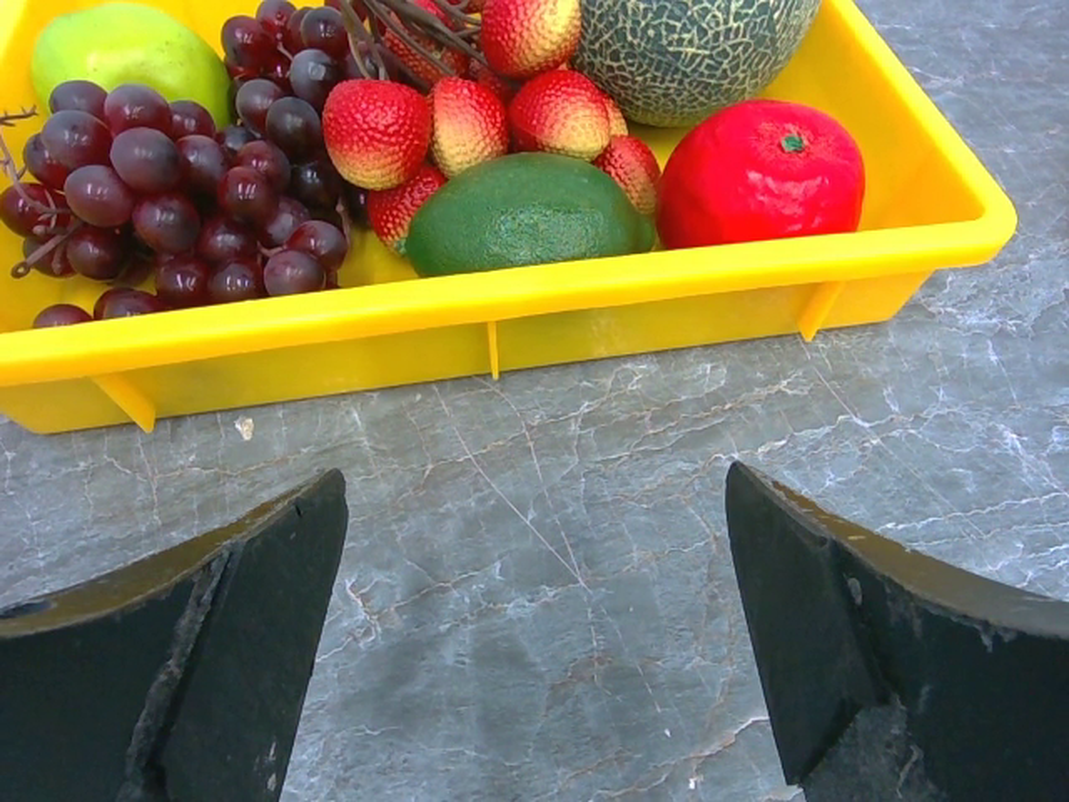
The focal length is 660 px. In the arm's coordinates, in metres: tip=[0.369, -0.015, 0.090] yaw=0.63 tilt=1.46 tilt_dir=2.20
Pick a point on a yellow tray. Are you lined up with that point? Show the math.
Yellow tray: pixel (388, 329)
Spot straight below the gripper: (536, 595)
Offset right in the image ≈ -0.046 m
Offset up in the image ≈ 0.066 m
Image right, in the arm's axes = (cos(yaw), sin(yaw)) = (cos(0.63), sin(0.63)) = (0.808, 0.589)
Image up, in the arm's axes = (-sin(yaw), cos(yaw)) = (-0.589, 0.808)
Move = offset right * image right + offset up * image up = -0.046 * (0.808, 0.589) + 0.066 * (-0.589, 0.808) = (-0.076, 0.026) m
Target = tip + move = (0.369, -0.015) + (-0.076, 0.026) = (0.293, 0.011) m
Distance to move = sqrt((-0.076)^2 + 0.026^2) = 0.080 m
Lined up (within 0.02 m)? 0.080 >= 0.02, so no
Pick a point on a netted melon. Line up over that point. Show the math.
Netted melon: pixel (673, 59)
Spot straight below the gripper: (536, 595)
Offset right in the image ≈ 0.057 m
Offset up in the image ≈ 0.197 m
Image right, in the arm's axes = (cos(yaw), sin(yaw)) = (cos(0.63), sin(0.63)) = (0.808, 0.589)
Image up, in the arm's axes = (-sin(yaw), cos(yaw)) = (-0.589, 0.808)
Move = offset right * image right + offset up * image up = 0.057 * (0.808, 0.589) + 0.197 * (-0.589, 0.808) = (-0.070, 0.193) m
Target = tip + move = (0.369, -0.015) + (-0.070, 0.193) = (0.299, 0.178) m
Distance to move = sqrt((-0.070)^2 + 0.193^2) = 0.205 m
Lined up already (within 0.02 m)? 0.205 >= 0.02, so no
